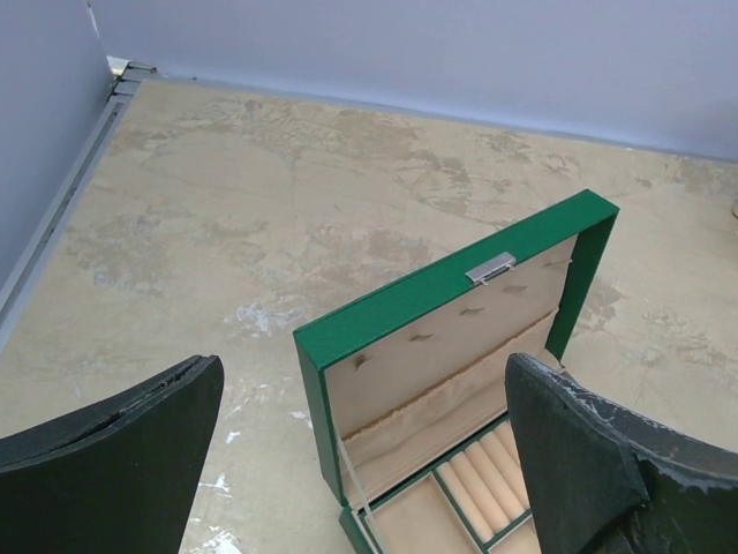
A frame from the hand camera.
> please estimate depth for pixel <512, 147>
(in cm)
~68.4 centimeters
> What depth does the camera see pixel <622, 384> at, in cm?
~49.6 centimeters
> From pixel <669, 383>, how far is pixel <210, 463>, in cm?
~45.7 centimeters
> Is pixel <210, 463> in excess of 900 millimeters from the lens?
No
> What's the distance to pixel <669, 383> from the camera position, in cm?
~50.2 centimeters
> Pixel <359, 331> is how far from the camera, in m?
~0.252 meters
